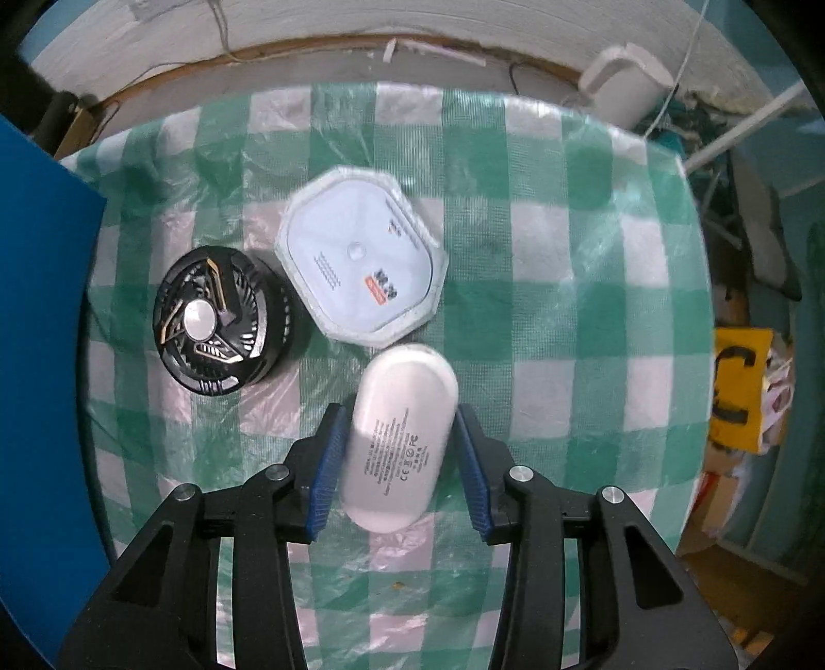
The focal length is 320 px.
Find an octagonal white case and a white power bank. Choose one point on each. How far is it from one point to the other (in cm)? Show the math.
Octagonal white case: pixel (361, 268), depth: about 11.0 cm
White power bank: pixel (400, 438), depth: about 10.8 cm
Difference in the image plane: about 6.1 cm
Depth difference = 11.0 - 10.8 = 0.2 cm
Total distance = sqrt(difference in the image plane^2 + depth difference^2) = sqrt(6.1^2 + 0.2^2) = 6.1 cm
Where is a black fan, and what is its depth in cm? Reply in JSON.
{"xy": [217, 320], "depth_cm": 10.3}
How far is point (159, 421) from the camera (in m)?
0.127
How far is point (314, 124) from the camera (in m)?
0.118
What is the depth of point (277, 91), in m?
0.111
